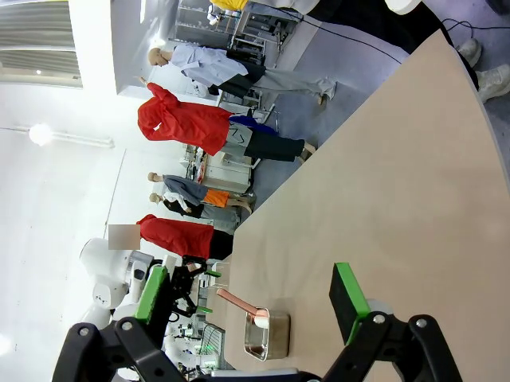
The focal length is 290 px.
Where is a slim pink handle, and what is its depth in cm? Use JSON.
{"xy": [224, 294], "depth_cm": 65.4}
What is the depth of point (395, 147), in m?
0.396
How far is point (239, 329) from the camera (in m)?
0.963
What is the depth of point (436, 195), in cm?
30.6
